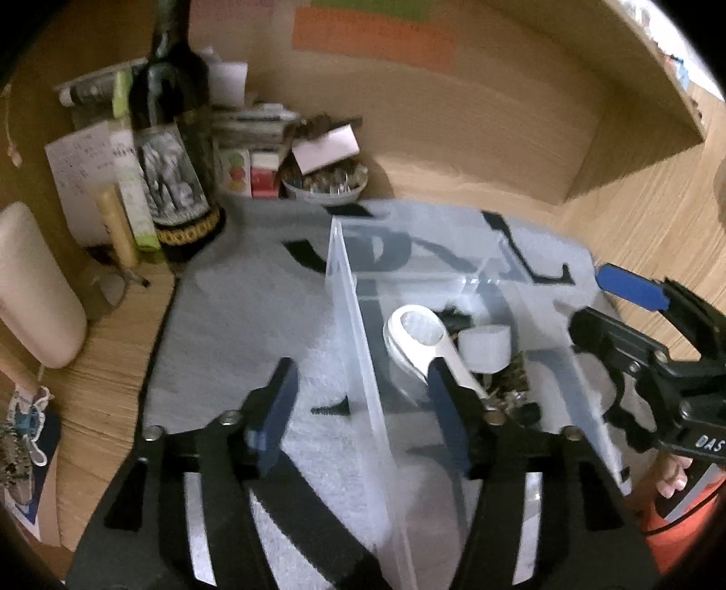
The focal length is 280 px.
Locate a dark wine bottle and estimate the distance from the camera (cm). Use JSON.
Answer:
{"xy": [177, 150], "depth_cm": 15.0}

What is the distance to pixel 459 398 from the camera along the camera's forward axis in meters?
0.089

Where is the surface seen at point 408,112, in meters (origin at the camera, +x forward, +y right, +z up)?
(0.318, 0.062, 0.246)

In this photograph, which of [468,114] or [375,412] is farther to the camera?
[468,114]

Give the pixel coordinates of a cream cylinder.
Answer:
(36,291)

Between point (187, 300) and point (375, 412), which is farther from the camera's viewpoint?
point (187, 300)

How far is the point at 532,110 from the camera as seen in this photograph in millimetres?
304

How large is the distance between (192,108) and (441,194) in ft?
1.241

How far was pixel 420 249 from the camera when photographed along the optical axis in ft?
0.786

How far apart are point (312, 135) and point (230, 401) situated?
10.21 inches

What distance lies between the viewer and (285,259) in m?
0.265

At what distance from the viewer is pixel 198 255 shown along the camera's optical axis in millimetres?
218

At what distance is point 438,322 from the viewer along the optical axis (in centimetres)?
20.1

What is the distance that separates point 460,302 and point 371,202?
165 millimetres

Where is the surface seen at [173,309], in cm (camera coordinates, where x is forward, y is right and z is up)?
(20.2, -16.4, -1.4)

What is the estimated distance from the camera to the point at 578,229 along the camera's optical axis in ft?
1.313

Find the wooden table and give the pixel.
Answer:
(109, 345)

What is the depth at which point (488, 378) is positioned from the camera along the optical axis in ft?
0.613

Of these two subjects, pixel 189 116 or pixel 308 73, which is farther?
pixel 308 73

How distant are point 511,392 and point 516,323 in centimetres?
11.1
